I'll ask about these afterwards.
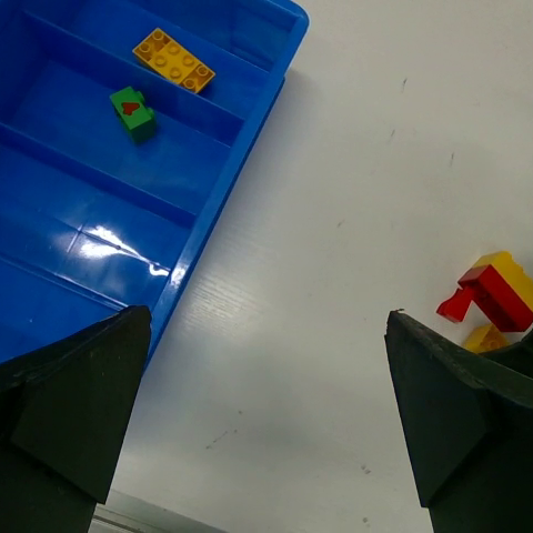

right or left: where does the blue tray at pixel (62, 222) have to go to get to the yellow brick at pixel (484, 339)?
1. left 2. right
2. right
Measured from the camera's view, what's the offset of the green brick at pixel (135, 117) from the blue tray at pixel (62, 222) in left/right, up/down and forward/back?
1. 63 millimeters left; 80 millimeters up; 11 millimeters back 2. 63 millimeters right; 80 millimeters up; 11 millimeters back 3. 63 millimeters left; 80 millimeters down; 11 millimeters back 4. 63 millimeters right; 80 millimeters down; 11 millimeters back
2. 63 millimeters right; 80 millimeters up; 11 millimeters back
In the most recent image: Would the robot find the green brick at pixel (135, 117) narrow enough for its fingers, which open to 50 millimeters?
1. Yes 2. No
1. Yes
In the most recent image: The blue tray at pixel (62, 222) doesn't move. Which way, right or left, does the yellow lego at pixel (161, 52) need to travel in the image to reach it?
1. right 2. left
2. left
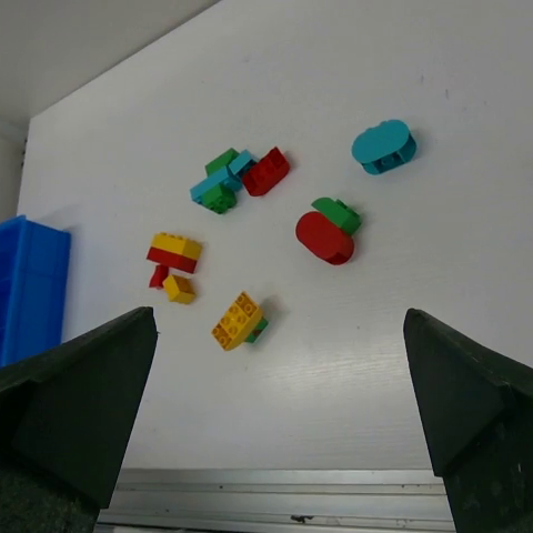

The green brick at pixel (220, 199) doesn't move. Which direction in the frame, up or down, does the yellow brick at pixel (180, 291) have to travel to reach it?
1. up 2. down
1. up
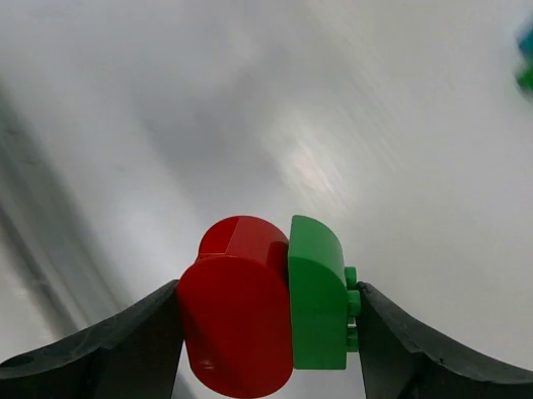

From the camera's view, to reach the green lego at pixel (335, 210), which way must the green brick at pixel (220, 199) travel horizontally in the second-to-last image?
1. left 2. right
2. right
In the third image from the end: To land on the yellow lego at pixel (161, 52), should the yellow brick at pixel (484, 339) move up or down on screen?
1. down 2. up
2. up
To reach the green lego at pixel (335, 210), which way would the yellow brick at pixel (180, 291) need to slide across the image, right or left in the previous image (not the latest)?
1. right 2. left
1. right
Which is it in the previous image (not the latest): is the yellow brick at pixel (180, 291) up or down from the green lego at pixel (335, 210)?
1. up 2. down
2. down
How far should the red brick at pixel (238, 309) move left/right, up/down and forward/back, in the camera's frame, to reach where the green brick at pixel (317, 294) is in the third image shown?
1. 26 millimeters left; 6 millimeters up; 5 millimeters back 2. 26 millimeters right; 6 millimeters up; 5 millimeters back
2. 26 millimeters right; 6 millimeters up; 5 millimeters back
